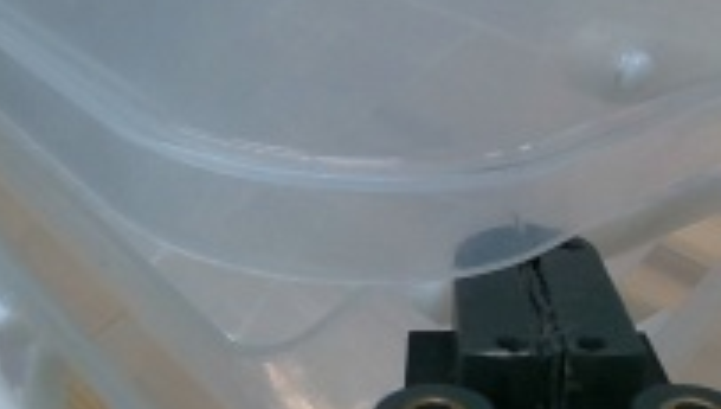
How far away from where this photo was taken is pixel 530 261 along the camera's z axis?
0.387 ft

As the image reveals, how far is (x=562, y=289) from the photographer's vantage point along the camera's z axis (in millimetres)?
97

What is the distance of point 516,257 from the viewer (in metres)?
0.116

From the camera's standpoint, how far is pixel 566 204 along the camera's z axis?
118mm

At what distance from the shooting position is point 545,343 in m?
0.085

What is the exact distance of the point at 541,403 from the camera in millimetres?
82
